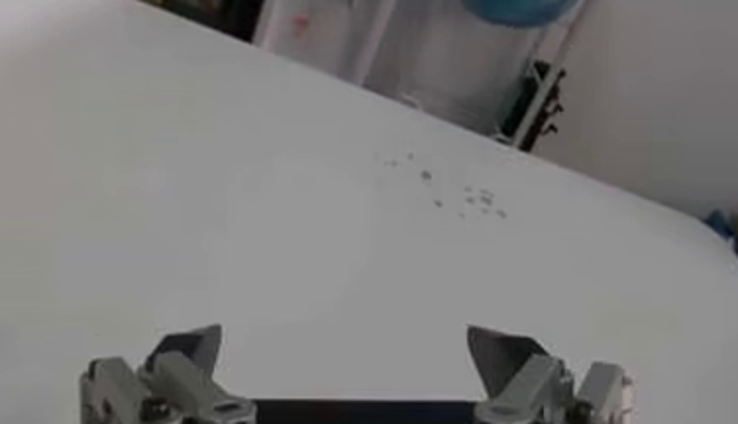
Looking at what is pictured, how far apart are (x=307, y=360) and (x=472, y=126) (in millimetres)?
1788

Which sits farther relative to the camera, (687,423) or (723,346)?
(723,346)

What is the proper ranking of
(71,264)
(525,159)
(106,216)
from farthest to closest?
(525,159) > (106,216) > (71,264)

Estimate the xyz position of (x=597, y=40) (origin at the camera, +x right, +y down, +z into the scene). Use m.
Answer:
(0.668, -0.506, 1.927)

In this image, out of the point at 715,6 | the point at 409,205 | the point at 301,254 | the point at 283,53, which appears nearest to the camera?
the point at 301,254

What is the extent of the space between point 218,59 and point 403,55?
4.462 feet

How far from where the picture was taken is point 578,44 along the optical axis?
1.933 metres

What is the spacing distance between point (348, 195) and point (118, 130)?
16.8 centimetres

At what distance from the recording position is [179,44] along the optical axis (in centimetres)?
58.5

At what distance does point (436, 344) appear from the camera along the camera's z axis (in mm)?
369

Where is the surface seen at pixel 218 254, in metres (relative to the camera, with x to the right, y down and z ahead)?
(-0.085, 0.024, 0.357)

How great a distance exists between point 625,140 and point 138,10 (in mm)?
1791

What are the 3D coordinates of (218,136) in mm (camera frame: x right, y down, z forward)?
(-112, -56, 470)

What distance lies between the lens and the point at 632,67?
1964mm

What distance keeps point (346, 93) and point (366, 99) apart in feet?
0.068

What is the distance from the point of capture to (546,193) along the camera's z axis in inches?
24.57

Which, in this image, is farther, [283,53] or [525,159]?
[283,53]

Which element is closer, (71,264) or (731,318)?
(71,264)

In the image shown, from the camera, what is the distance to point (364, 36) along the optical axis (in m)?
1.578

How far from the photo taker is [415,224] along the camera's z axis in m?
0.473

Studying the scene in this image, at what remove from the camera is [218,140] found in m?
0.464

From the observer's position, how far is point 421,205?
505 millimetres

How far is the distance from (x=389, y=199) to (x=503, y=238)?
0.313ft
